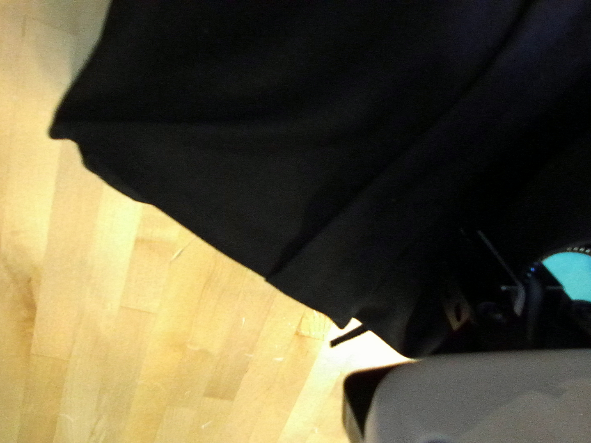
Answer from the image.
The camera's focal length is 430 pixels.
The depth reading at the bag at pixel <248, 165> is 20.6 centimetres.
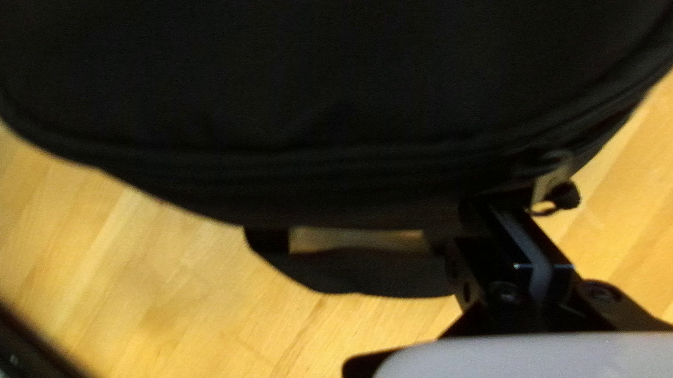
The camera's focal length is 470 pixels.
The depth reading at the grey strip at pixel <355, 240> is 26.0 centimetres.
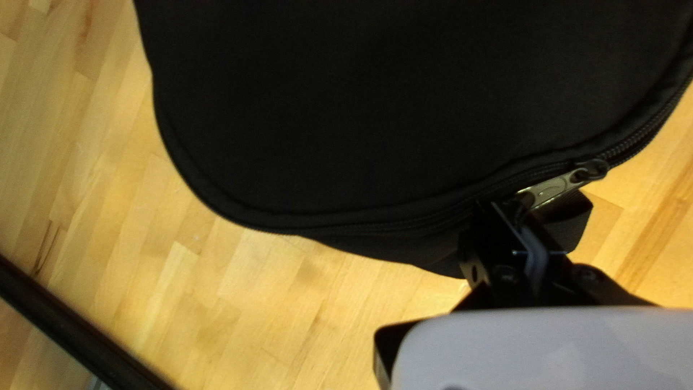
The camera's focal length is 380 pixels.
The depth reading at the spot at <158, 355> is 33.8 centimetres.
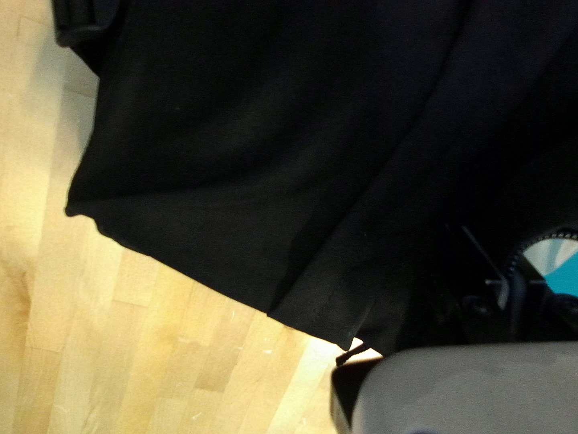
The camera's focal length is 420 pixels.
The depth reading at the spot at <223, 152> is 21.3 centimetres.
